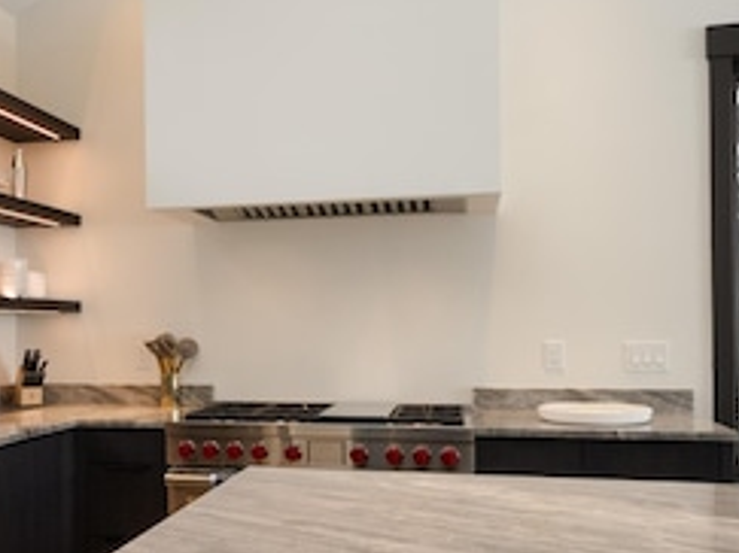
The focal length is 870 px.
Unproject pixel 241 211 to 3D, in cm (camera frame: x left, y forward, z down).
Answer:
(53, 351, -26)

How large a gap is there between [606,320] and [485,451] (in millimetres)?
872

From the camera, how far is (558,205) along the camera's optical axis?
12.0ft

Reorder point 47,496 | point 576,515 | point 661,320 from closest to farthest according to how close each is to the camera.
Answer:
point 576,515
point 47,496
point 661,320

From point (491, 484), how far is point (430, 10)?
1.94 metres

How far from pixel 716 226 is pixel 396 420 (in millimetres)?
1455

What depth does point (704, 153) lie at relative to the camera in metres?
3.59

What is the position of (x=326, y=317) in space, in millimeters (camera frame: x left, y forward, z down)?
(201, 3753, 184)

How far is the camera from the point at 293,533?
4.50 feet

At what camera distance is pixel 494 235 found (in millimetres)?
3681

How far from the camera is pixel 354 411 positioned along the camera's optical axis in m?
3.41

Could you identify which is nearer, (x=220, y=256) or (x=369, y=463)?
(x=369, y=463)

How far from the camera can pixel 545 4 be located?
146 inches

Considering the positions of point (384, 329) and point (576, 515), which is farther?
point (384, 329)

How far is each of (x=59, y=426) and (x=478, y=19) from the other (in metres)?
2.10

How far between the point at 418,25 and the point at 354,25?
0.23 meters

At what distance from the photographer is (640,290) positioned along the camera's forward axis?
142 inches

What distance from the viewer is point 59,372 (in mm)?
3847

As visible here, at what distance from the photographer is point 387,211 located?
3.67 meters

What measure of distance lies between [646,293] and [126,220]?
222cm

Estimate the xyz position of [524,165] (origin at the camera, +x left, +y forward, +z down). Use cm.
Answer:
(-60, 368, -44)

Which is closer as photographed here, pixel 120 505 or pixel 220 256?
pixel 120 505

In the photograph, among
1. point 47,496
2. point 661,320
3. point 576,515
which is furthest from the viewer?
point 661,320
